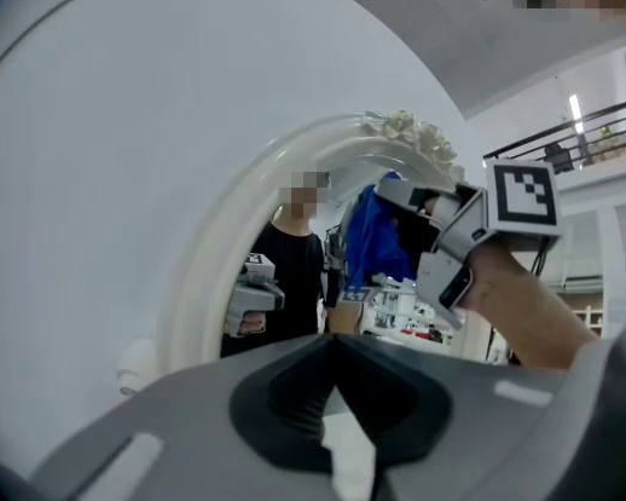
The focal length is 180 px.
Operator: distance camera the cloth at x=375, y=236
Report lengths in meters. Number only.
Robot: 0.210
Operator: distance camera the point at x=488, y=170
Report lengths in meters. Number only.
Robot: 0.101
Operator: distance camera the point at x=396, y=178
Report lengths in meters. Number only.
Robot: 0.208
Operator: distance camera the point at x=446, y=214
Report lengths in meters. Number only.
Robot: 0.139
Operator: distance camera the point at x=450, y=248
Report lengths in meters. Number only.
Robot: 0.133
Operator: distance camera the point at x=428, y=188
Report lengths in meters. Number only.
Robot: 0.149
